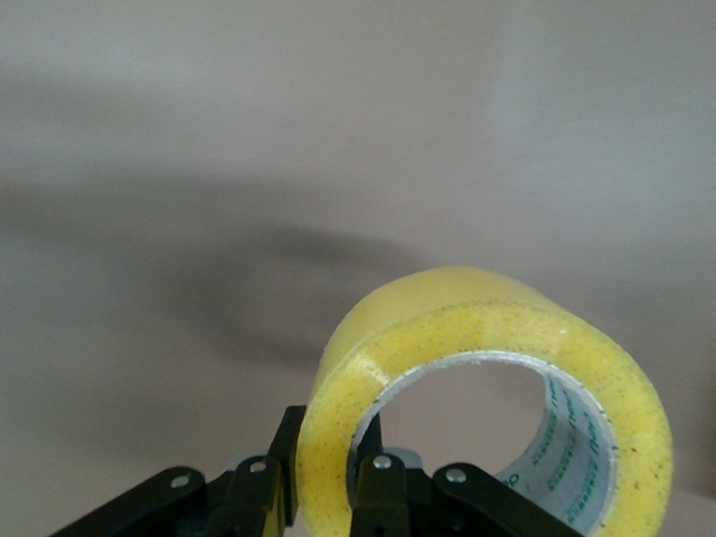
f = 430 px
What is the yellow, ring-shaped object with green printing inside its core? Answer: A roll of packing tape
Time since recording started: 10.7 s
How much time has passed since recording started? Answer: 10.7 s
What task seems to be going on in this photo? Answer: A gripper is holding a roll of tape above a plain surface.
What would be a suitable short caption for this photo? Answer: Yellow tape roll held by a black gripper
what depth is the spot at pixel [677, 420] at Answer: 13.0 inches
